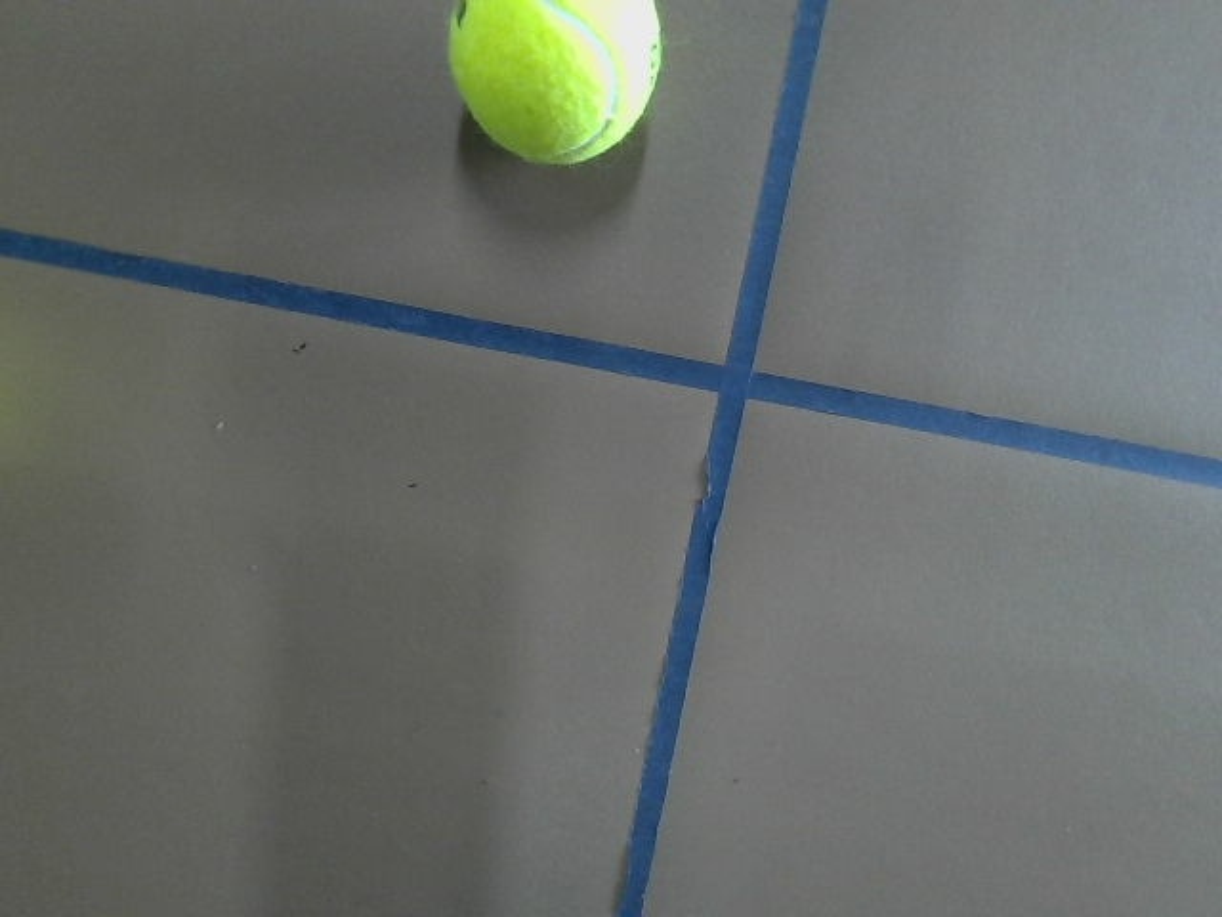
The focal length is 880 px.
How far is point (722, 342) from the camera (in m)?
0.326
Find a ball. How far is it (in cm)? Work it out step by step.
Pixel: (554, 73)
Endpoints: (455, 83), (655, 83)
Span in the image = 655 - 455 = 200 px
Physical span ~ 6.2 cm
Distance from the camera = focal length * physical span / span in the image = 880 * 6.2 / 200 = 27.3 cm
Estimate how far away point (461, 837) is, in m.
0.339
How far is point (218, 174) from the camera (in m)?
0.324
